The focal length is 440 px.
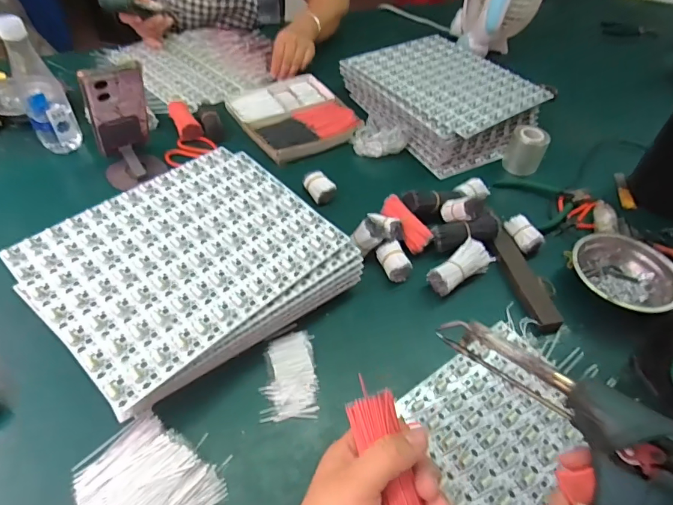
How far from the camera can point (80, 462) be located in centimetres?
40.3

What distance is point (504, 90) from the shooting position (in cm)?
80.6

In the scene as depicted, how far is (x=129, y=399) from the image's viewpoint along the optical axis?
1.218ft

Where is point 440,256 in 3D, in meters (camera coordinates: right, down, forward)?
(0.143, 0.005, 0.595)

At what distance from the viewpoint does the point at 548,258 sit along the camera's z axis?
63.5cm

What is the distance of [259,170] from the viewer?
1.975 feet

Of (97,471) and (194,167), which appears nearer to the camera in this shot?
(97,471)

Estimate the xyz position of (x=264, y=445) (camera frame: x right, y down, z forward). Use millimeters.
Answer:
(-70, 188, 423)

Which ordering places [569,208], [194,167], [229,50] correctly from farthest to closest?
[229,50], [569,208], [194,167]

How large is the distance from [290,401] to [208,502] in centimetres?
11.4

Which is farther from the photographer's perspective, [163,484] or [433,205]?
[433,205]

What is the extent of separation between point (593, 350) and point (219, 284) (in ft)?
1.477

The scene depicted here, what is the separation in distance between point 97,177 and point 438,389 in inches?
24.83

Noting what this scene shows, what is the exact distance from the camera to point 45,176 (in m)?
0.711

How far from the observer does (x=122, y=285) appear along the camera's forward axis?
0.445 meters

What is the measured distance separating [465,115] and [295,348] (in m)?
0.493

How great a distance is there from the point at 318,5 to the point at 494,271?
2.710 feet

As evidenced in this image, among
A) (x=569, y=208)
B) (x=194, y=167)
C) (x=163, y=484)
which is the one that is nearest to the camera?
(x=163, y=484)

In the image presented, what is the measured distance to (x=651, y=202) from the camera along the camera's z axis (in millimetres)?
685

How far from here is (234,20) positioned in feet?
3.482

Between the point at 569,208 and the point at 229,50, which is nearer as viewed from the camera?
the point at 569,208

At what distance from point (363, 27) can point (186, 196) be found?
2.998 feet

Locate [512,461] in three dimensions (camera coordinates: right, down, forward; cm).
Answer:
(17.0, 20.2, 42.0)
